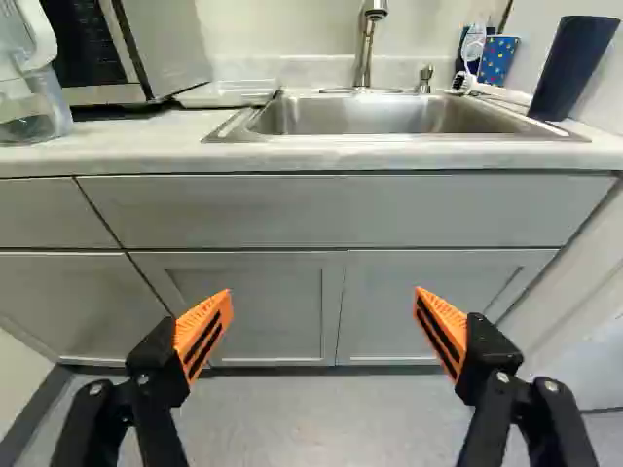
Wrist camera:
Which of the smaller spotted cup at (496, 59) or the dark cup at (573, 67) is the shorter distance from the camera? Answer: The dark cup
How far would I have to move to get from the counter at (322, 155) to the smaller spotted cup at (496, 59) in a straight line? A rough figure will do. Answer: Approximately 67 cm
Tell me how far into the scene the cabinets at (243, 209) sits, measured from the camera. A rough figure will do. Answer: Approximately 41 cm
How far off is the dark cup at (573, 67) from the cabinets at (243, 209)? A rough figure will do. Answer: Approximately 65 cm
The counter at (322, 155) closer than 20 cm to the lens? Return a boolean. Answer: False
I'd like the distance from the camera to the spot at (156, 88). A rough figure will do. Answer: Approximately 49 cm
